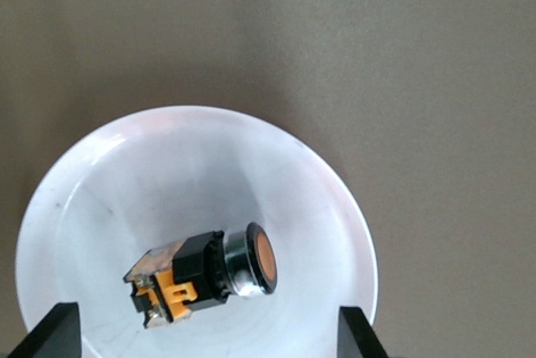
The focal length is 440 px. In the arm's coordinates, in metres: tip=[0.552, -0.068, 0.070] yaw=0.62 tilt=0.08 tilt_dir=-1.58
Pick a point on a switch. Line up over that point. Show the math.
Switch: pixel (207, 274)
Where the gripper would land: (221, 275)
Offset right in the picture: about -0.006 m
Offset up in the picture: about 0.000 m
Picture right, in the arm's axes = (cos(yaw), sin(yaw)) = (cos(0.62), sin(0.62)) = (0.814, 0.581)
Picture up, in the arm's axes = (-sin(yaw), cos(yaw)) = (-0.581, 0.814)
Move = offset right * picture right + offset up * picture up = -0.006 * (0.814, 0.581) + 0.000 * (-0.581, 0.814) = (-0.005, -0.003) m
Goal = tip + move = (0.552, -0.068) + (-0.005, -0.003) = (0.547, -0.071) m
Distance to move = sqrt((-0.005)^2 + (-0.003)^2) = 0.006 m
Lined up already (within 0.02 m)? 0.006 < 0.02, so yes
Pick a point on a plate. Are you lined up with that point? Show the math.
Plate: pixel (68, 201)
Where the gripper would land: (221, 275)
Offset right in the picture: about -0.084 m
Offset up in the picture: about 0.024 m
Picture right, in the arm's axes = (cos(yaw), sin(yaw)) = (cos(0.62), sin(0.62)) = (0.814, 0.581)
Picture up, in the arm's axes = (-sin(yaw), cos(yaw)) = (-0.581, 0.814)
Move = offset right * picture right + offset up * picture up = -0.084 * (0.814, 0.581) + 0.024 * (-0.581, 0.814) = (-0.082, -0.029) m
Goal = tip + move = (0.552, -0.068) + (-0.082, -0.029) = (0.470, -0.097) m
Distance to move = sqrt((-0.082)^2 + (-0.029)^2) = 0.087 m
Lined up (within 0.02 m)? 0.087 >= 0.02, so no
